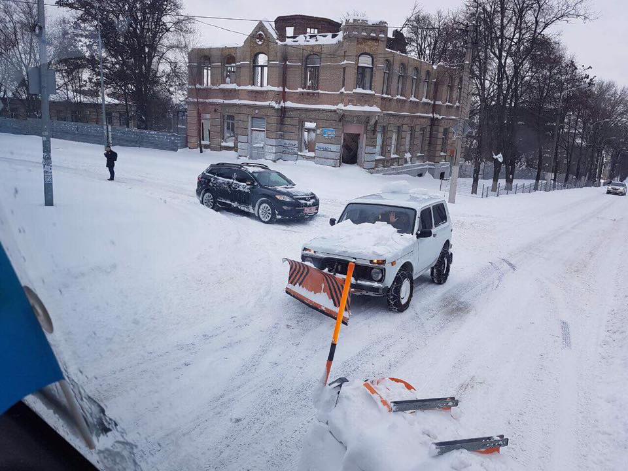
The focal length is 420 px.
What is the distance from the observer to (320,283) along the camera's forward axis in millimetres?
6773

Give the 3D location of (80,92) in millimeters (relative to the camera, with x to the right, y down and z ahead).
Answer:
(-4032, -2464, 7320)

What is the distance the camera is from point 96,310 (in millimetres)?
6332

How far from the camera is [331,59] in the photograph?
90.8 ft

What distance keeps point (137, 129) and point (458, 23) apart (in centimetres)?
2313

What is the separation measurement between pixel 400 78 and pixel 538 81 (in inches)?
580

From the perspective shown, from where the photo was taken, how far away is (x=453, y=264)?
11.2 meters

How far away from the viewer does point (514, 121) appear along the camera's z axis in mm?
32094

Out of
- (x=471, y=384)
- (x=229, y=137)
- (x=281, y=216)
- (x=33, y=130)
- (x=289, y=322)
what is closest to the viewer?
(x=33, y=130)

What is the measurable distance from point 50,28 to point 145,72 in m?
14.3

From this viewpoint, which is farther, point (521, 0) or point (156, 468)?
point (521, 0)

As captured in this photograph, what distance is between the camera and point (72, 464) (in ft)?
8.42

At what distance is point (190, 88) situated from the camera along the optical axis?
33.7 metres

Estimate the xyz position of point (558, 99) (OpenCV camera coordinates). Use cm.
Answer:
(2279, -1263, 3950)

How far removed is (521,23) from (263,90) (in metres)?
18.0

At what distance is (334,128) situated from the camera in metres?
28.3

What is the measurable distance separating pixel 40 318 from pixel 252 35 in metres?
31.8

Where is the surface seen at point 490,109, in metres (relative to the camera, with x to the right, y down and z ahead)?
(13.64, -9.70, 32.72)

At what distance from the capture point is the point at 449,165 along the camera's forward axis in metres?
41.0

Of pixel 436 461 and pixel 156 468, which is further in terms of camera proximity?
pixel 156 468

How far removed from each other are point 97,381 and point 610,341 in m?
7.47

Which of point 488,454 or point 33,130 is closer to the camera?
point 488,454

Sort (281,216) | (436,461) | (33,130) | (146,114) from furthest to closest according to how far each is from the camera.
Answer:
(146,114), (281,216), (33,130), (436,461)
